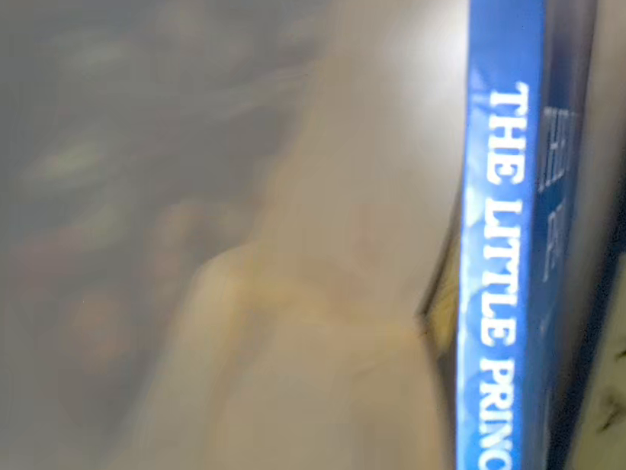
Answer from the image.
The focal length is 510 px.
Q1. The surface at column 618, row 144 is how far from the surface at column 622, row 233?
1: 39 millimeters
2: 84 millimeters
A1. 1

Q2. camera to the surface at column 492, row 233 distance pls
1: 61 millimeters
2: 89 millimeters
3: 42 millimeters
4: 129 millimeters
A2. 1

Q3. is the camera less than 130 millimeters away from the surface at column 481, row 219
1: Yes
2: No
A3. 1

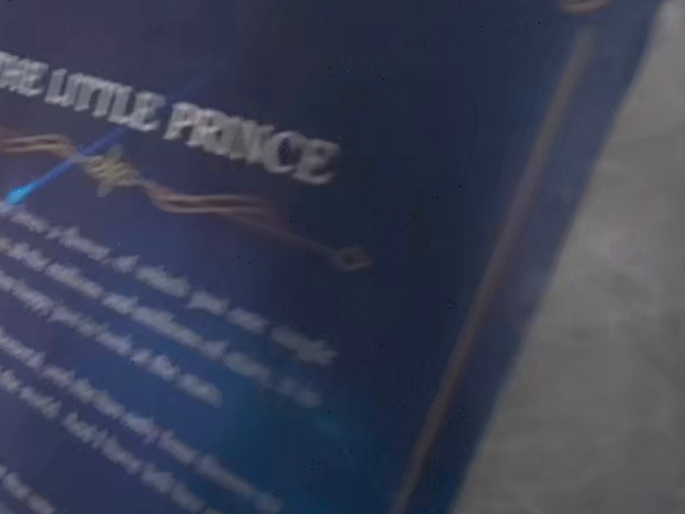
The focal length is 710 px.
Q4. The surface at column 486, row 82 is how far from the surface at column 519, row 129? (in mm)
A4. 8 millimeters

Q5. camera to the surface at column 486, row 82 distance pls
1: 11 millimeters
2: 23 millimeters
3: 50 millimeters
4: 110 millimeters
A5. 4

Q6. is the camera less than 60 millimeters away from the surface at column 3, row 60
1: Yes
2: No
A6. 2

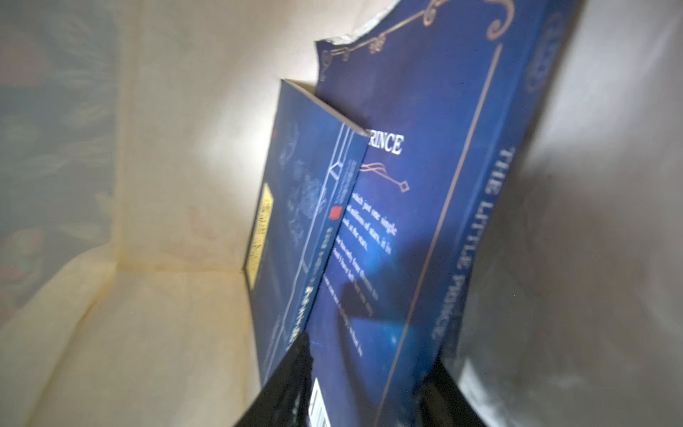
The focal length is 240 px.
Q7. The surface at column 192, row 147 is how far from the surface at column 323, row 241?
1: 151 millimeters
2: 219 millimeters
A7. 1

Q8. camera to the surface at column 323, row 241 distance pls
1: 73 millimeters
2: 117 millimeters
A8. 2

Q9. is the camera less than 30 millimeters away from the surface at column 598, row 335
1: Yes
2: No
A9. 2

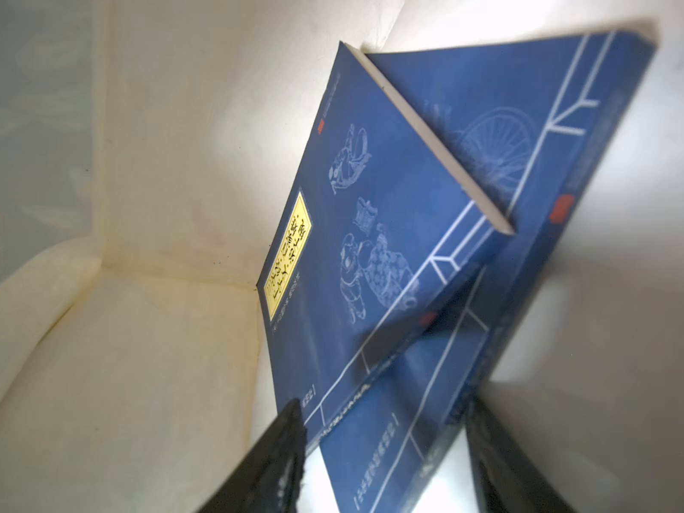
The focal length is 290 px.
Q10. The surface at column 470, row 424 is how far from the surface at column 325, row 414?
1: 24 millimeters
2: 65 millimeters
3: 39 millimeters
4: 108 millimeters
A10. 2

Q11. camera to the surface at column 420, row 330 distance pls
1: 45 millimeters
2: 90 millimeters
A11. 2

Q12. is the camera less than 110 millimeters away from the surface at column 639, row 249
1: No
2: Yes
A12. 2

